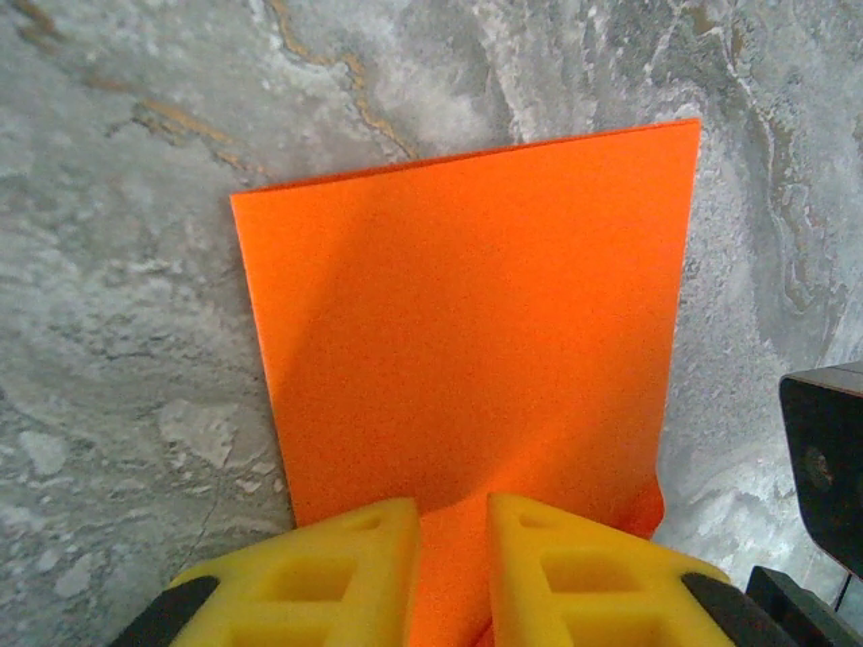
<question>Where is the orange paper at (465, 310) left-right relative to the gripper fingers, and how far? Measure in mm. Tell me briefly.</question>
<answer>Probably 3 mm to the right.</answer>
<question>find the forward offset of the orange paper from the fingertips along the tool axis
Measure in mm. Tell me briefly.</question>
<answer>About 8 mm, forward only.</answer>
<question>In the gripper frame, how far must I translate up or down so I'm aligned with the orange paper? Measure in mm. Tell me briefly.</question>
<answer>Target offset 37 mm up.</answer>
